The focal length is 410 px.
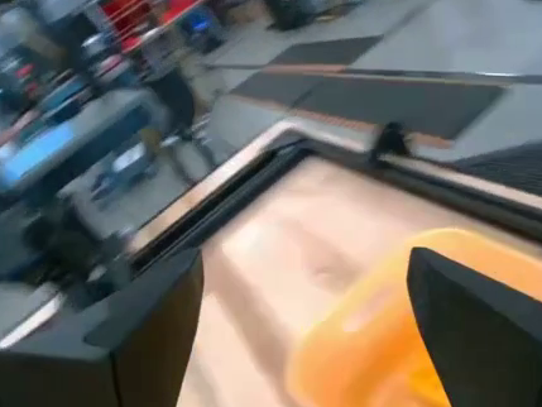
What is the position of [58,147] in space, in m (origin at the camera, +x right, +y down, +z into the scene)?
(-0.495, -0.131, 0.941)

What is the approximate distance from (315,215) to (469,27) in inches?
110.32

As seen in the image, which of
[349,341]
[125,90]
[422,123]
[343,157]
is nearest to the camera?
[349,341]

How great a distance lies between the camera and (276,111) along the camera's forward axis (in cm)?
322.7

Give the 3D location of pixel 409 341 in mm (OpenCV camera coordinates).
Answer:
(95, 95, 282)

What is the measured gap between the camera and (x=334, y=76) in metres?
3.235

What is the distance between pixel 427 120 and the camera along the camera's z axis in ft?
6.986

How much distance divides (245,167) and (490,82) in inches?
76.48

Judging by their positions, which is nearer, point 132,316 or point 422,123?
point 132,316

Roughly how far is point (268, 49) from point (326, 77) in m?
1.627

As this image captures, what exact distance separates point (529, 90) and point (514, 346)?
88.17 inches

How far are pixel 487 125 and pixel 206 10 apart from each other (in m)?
3.778

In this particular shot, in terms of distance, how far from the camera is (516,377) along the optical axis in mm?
66

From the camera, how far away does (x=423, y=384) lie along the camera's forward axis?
0.855ft

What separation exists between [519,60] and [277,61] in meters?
2.622

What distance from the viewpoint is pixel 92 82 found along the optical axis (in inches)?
51.07

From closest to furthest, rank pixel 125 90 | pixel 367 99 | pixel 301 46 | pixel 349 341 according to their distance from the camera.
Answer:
pixel 349 341 → pixel 125 90 → pixel 367 99 → pixel 301 46

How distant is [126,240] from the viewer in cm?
65.7

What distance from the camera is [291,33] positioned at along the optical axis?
4.742 metres

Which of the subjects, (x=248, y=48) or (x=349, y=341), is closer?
(x=349, y=341)

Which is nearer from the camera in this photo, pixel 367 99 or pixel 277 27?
pixel 367 99

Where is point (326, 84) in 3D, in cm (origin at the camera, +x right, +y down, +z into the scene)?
(43.4, -93.4, 318.5)

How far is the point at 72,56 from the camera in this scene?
126.7 cm
